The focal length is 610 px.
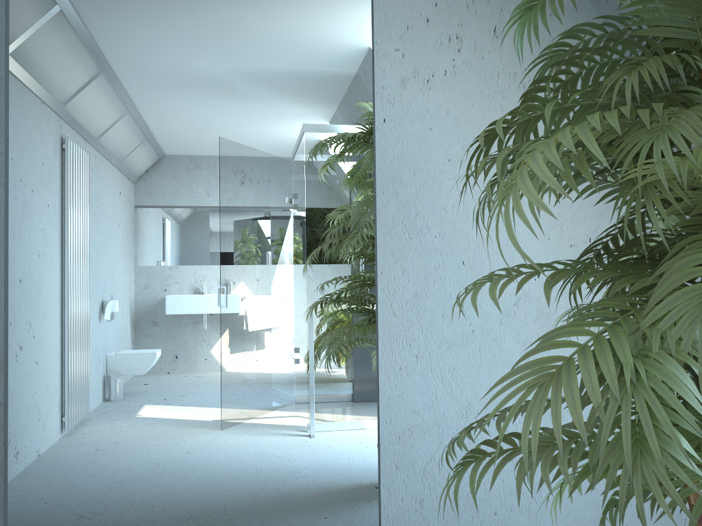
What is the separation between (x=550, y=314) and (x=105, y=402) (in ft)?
4.72

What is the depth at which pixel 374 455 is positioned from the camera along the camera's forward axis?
76.2 inches

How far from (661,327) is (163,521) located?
1.59 metres

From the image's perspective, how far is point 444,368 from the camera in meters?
1.97

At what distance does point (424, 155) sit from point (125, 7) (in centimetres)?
103

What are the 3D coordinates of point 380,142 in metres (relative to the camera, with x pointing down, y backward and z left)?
(-0.39, -1.95, -0.09)

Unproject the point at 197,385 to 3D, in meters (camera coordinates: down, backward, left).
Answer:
(0.37, -1.85, 0.47)

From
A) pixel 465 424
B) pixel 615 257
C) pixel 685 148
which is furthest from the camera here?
pixel 465 424

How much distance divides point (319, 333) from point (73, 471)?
82cm

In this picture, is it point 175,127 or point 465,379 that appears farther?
point 465,379

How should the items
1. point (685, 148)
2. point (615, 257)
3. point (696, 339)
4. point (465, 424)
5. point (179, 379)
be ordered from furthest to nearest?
point (465, 424) → point (179, 379) → point (615, 257) → point (696, 339) → point (685, 148)

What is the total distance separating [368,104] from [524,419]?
144 centimetres

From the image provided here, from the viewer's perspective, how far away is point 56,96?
1803mm

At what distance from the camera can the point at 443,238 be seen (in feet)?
6.50

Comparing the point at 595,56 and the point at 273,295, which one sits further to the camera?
the point at 595,56

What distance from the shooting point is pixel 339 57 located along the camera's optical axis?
196 centimetres

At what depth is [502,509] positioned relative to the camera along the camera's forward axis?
1.99m

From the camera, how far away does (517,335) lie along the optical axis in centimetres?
202

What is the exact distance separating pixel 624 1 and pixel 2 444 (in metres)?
1.93

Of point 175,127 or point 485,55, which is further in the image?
point 485,55

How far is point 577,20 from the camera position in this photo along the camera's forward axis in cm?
209

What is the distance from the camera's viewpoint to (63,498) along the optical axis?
1.77m

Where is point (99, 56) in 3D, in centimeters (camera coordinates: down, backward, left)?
(-62, -183, 76)
